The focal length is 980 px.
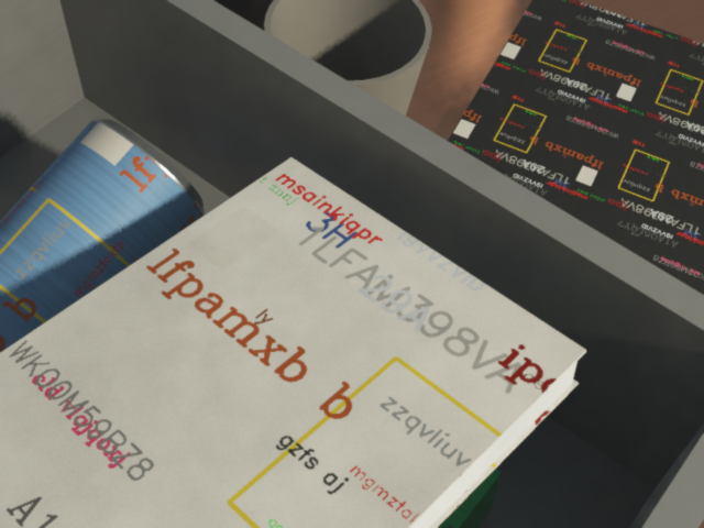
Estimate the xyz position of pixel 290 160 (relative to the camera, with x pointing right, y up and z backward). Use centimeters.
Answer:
(-2.6, 4.4, -41.6)

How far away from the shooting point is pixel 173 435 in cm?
32.4

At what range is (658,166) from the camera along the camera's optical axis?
1.785 feet

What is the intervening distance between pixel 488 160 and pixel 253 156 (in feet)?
0.452

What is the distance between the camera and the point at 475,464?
32.3 centimetres

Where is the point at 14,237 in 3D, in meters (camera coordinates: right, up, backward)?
(-0.141, 0.011, -0.411)

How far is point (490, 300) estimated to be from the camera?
360 mm

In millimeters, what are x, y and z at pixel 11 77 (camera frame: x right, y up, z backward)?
(-177, 97, -511)

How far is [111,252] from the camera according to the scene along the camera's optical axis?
1.365ft

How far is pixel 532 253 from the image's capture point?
38.7cm

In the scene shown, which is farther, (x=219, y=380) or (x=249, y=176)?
(x=249, y=176)

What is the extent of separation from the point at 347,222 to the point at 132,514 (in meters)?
0.143

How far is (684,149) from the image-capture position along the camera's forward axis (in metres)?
0.553

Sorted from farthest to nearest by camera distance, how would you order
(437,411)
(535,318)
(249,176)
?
(249,176) → (535,318) → (437,411)

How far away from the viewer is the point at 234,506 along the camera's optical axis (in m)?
0.306

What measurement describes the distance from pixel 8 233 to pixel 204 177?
0.458 ft

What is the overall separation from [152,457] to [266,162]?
19.6 centimetres

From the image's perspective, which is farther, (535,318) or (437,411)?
(535,318)

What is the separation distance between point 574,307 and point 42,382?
0.204 meters

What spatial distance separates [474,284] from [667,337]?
75 millimetres

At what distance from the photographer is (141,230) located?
0.421 m

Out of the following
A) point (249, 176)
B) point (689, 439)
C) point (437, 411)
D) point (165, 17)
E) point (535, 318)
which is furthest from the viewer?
point (249, 176)

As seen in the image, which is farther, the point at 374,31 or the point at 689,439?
the point at 374,31
